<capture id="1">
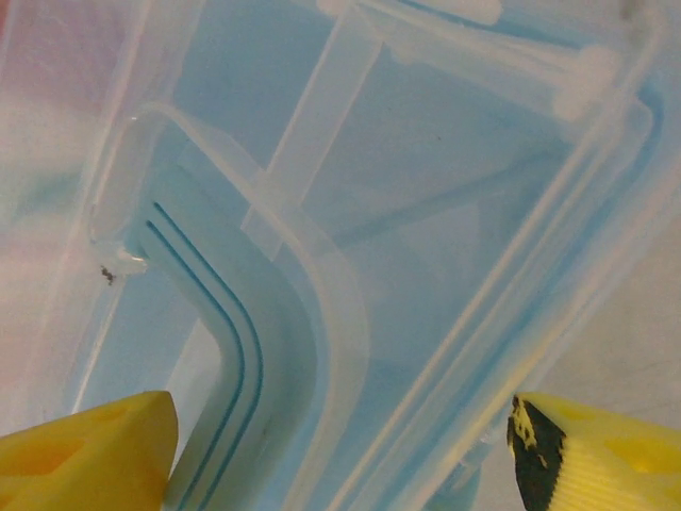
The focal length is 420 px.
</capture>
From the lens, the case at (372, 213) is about one hundred ninety-seven millimetres away.
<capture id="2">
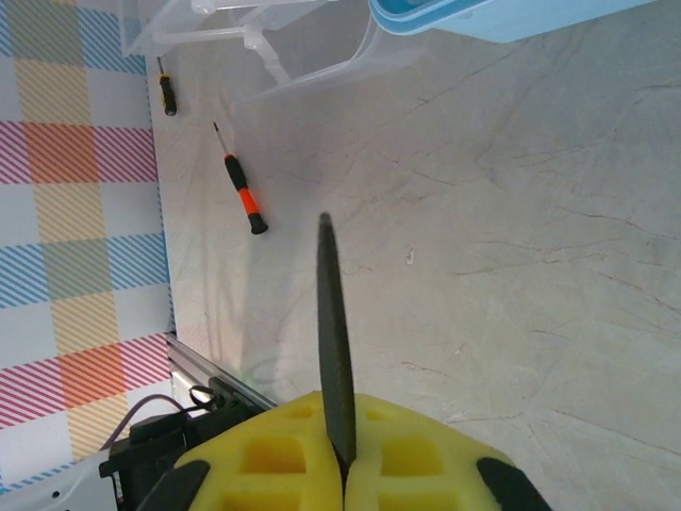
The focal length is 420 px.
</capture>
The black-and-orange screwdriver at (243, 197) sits four hundred five millimetres from the camera.
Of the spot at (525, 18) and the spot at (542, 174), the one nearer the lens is the spot at (525, 18).
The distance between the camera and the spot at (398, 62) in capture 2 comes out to two hundred forty-seven millimetres.
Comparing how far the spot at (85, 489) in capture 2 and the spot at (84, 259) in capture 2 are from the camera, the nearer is the spot at (85, 489) in capture 2.
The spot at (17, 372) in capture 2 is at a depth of six hundred three millimetres.
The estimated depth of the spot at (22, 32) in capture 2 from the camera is five hundred eighty-six millimetres.
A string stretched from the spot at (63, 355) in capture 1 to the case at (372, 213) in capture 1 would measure two hundred seventy-three millimetres.
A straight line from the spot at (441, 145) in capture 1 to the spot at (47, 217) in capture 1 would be three hundred four millimetres long.
